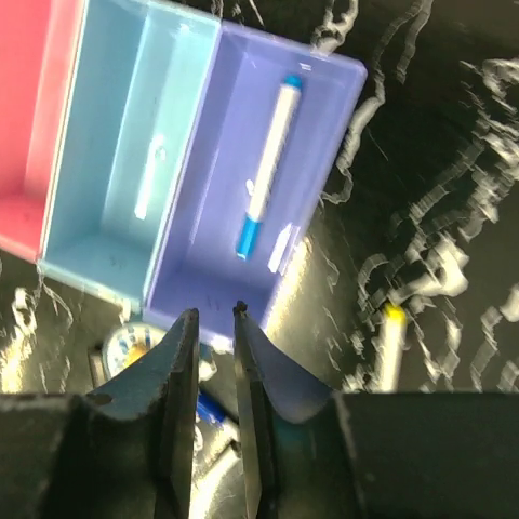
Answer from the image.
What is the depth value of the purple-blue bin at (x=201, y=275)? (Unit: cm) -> About 31.8 centimeters
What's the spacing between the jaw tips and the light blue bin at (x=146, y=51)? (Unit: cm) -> About 21.8 centimeters
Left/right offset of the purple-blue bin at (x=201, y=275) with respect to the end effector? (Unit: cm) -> Left 1.1 centimeters
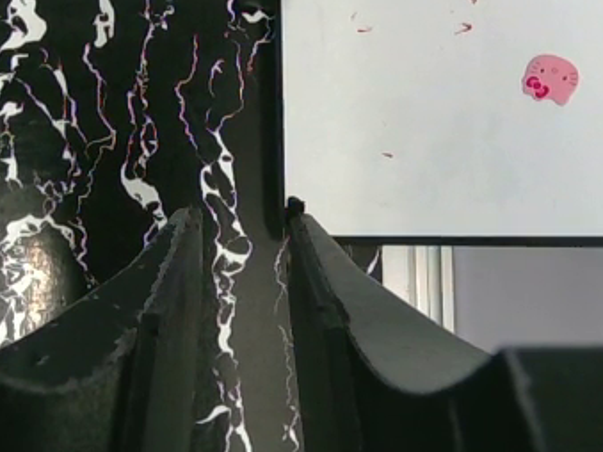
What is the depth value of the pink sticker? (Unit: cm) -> About 37.3 centimeters
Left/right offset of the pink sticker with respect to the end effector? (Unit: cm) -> Right 16.5 centimeters
